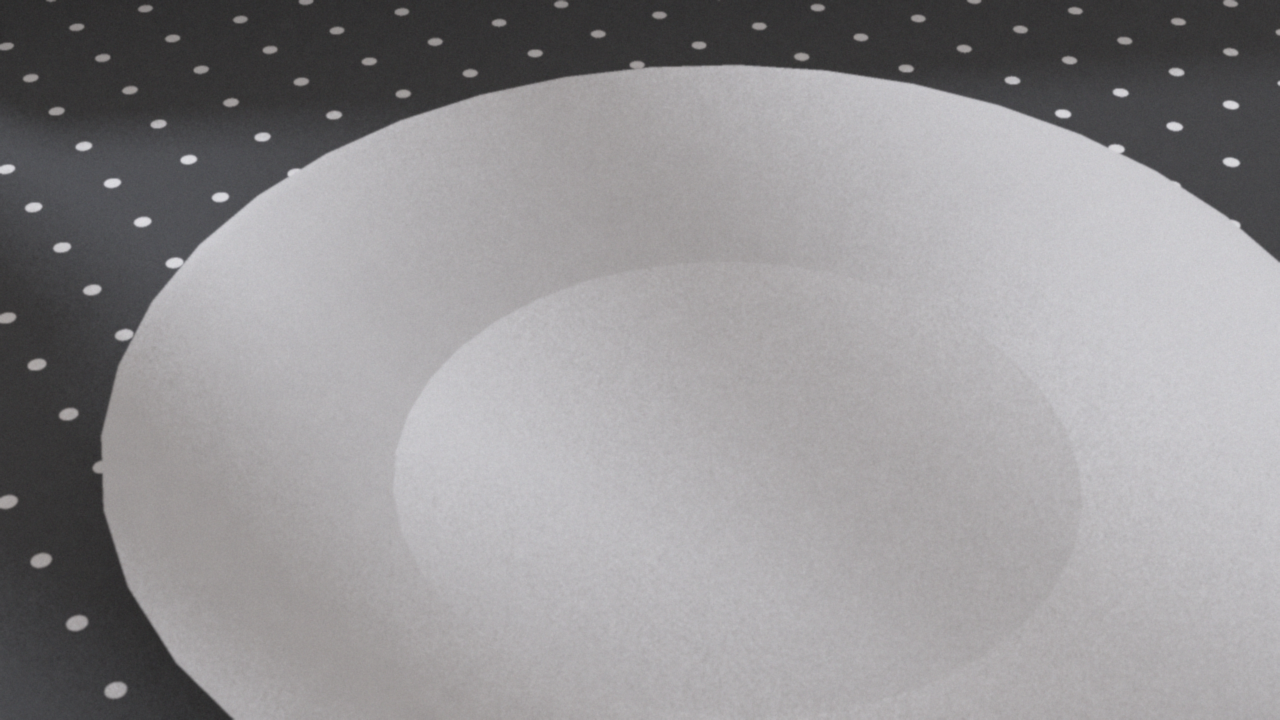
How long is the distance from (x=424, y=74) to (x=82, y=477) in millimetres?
115

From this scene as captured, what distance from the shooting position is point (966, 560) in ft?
0.852

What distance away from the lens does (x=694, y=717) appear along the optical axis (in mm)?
238

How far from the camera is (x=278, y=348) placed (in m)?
0.281

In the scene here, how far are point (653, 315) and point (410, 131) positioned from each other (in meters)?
0.050

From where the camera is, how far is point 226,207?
0.330 m

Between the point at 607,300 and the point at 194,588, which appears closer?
the point at 194,588

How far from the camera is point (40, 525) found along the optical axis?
0.271 meters

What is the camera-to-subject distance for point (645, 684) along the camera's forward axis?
0.243 metres

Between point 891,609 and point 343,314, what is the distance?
9.0 centimetres

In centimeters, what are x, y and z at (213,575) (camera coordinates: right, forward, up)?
(-5.1, 24.1, -2.6)

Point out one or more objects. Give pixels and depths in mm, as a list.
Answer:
- plate [712, 420]: 281 mm

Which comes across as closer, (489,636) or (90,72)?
(489,636)

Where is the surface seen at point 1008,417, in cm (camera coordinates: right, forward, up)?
(5.1, 28.2, -0.8)

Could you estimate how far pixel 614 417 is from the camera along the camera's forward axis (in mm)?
282

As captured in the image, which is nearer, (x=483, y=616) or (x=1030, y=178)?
(x=483, y=616)

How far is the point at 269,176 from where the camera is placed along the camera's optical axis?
1.107 feet

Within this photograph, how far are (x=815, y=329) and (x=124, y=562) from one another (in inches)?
4.26
